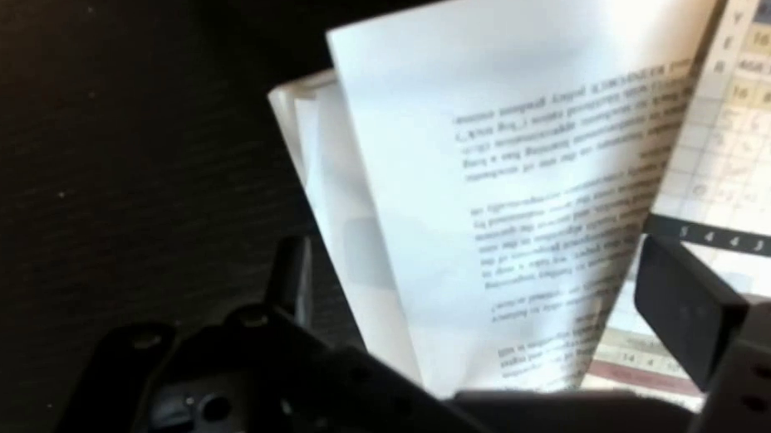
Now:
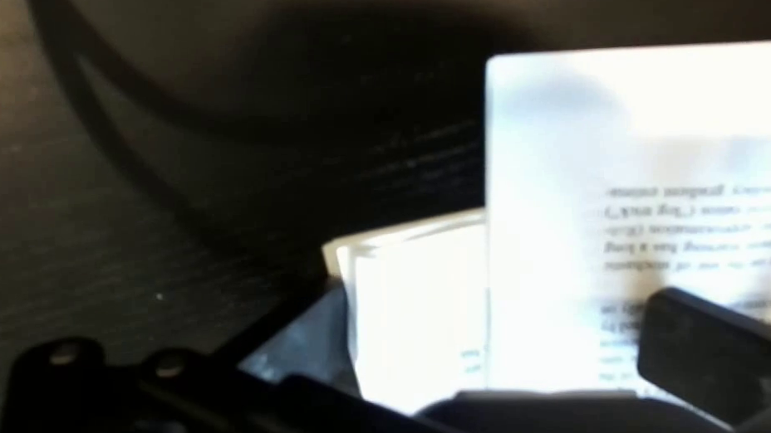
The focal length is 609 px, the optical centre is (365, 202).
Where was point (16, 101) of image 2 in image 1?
out of view
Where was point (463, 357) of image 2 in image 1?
[368, 87]
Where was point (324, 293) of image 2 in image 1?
moved
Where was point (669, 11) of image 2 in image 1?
out of view
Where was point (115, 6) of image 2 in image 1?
out of view
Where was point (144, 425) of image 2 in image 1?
on the gripper
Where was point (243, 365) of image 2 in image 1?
on the gripper
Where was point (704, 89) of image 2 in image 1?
out of view
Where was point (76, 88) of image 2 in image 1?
out of view
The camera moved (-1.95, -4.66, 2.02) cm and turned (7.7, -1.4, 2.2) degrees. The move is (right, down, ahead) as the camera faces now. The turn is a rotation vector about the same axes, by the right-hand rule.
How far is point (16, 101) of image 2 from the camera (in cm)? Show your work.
In image 1: out of view, so can't triangulate
Depth by eye ≈ 13.0 cm
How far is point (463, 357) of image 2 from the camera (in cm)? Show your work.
In image 1: (368, 87)
Lens distortion: small
Corrected for the turn = (368, 87) rotated by (-7.7, 1.4, -2.2) degrees = (380, 170)
Parallax in y = 170 − 357 = -187 px
Pixels from centre = 170 − 202 = -32 px
Depth = (focal length × move down − pixels from centre × move ahead) ÷ parallax = (609 × (-4.66) − (-32) × 2.02) ÷ (-187) = (-2837.94 − (-64.64)) ÷ (-187) = -2773.3 ÷ (-187) = 14.8 cm
